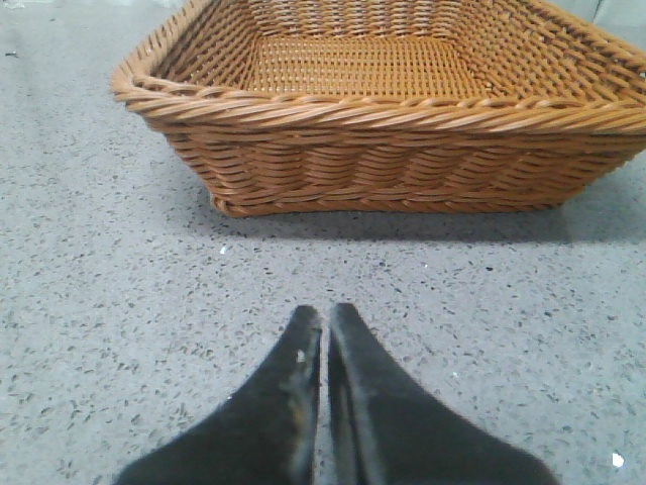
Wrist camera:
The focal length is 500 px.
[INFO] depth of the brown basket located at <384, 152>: 0.195 metres
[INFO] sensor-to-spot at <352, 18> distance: 0.456 metres
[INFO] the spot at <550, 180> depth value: 0.218 metres
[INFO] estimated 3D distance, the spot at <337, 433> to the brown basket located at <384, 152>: 0.122 metres
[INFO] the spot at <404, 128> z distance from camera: 0.178 metres
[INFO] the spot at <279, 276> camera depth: 0.203 metres
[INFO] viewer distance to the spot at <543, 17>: 0.328 metres
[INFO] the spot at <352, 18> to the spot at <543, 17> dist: 0.181 metres
